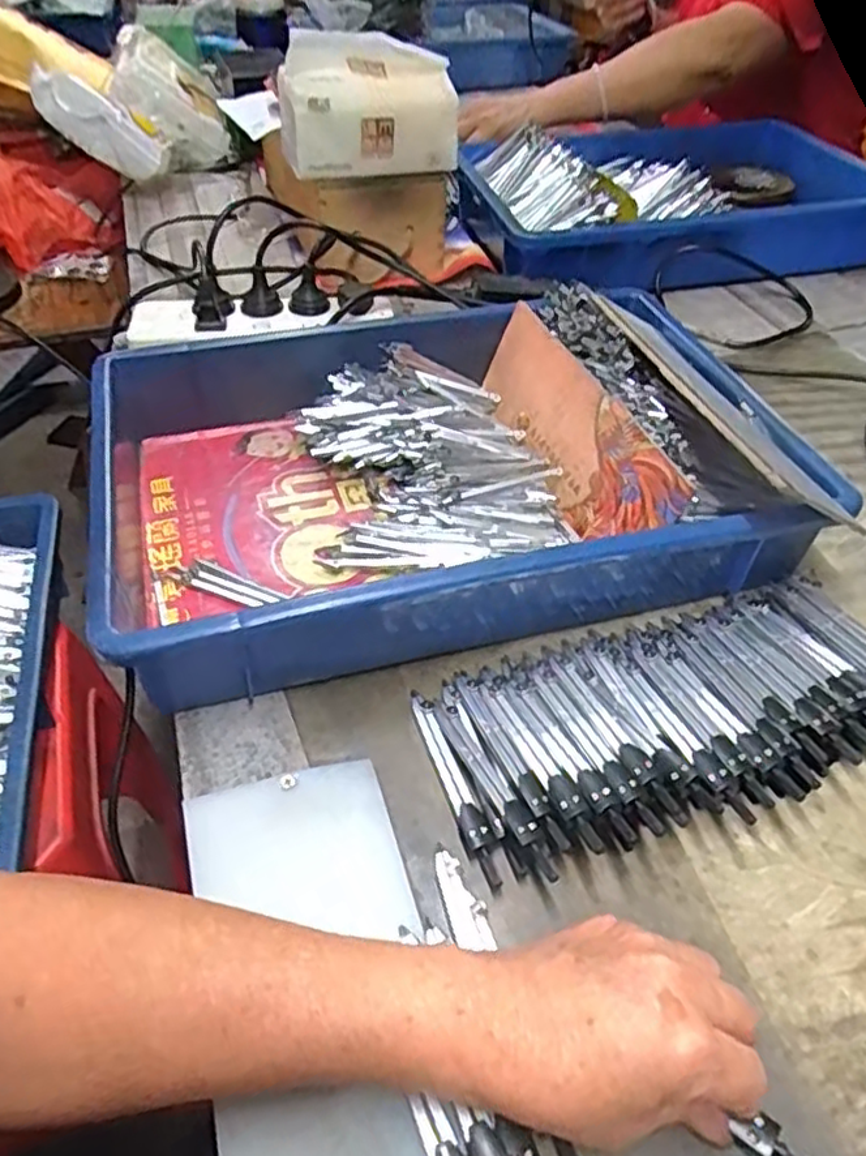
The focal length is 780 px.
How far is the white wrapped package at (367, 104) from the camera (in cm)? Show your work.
Edges: (277, 101), (459, 101)
Actual span: about 16.6 cm
Span in pixels = 459 - 277 = 182 px
Distance = focal length * actual span / span in pixels = 780 * 16.6 / 182 = 71.1 cm
